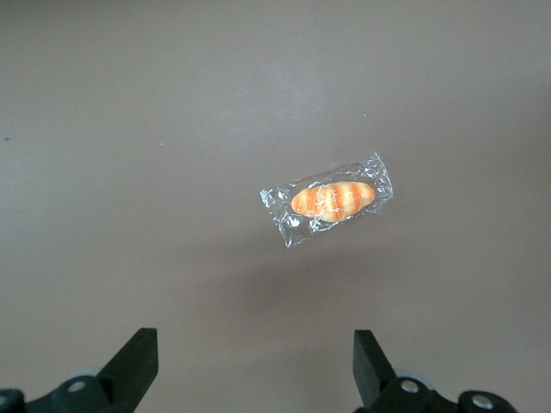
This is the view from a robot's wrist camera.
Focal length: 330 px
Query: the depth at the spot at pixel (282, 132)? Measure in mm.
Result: Around 535 millimetres.
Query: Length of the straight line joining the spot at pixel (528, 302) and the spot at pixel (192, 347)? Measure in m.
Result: Roughly 0.582 metres.
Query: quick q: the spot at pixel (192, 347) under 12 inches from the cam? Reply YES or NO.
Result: NO
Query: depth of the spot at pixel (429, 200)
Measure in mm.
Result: 544 millimetres.
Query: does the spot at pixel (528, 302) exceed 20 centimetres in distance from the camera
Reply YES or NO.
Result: YES
